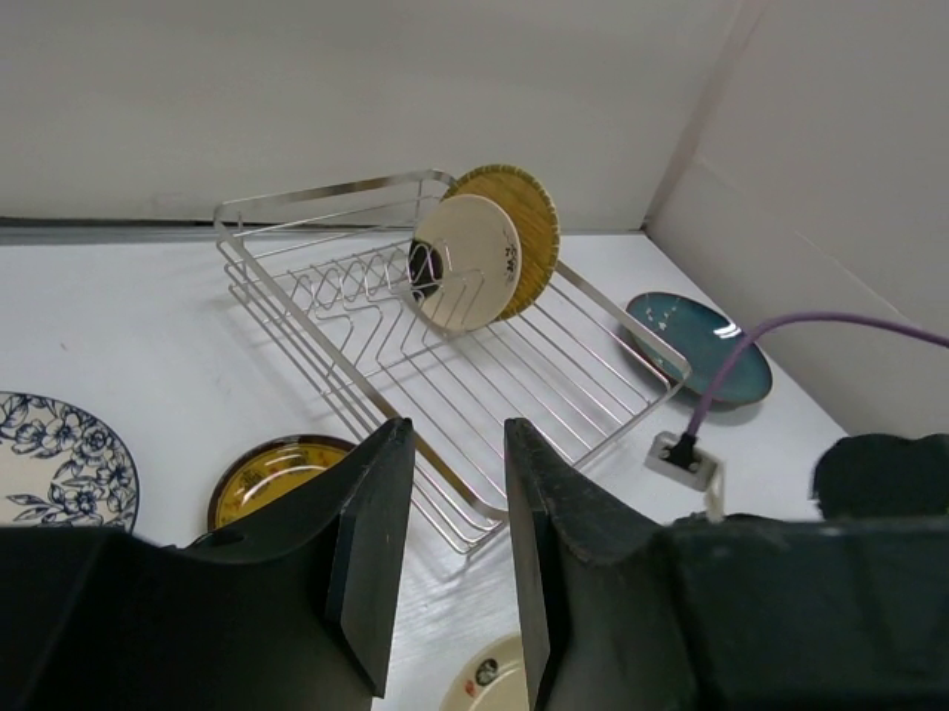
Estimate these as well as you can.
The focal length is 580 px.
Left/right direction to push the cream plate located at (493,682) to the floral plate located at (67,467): left.
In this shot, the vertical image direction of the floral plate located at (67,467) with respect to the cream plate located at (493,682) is up.
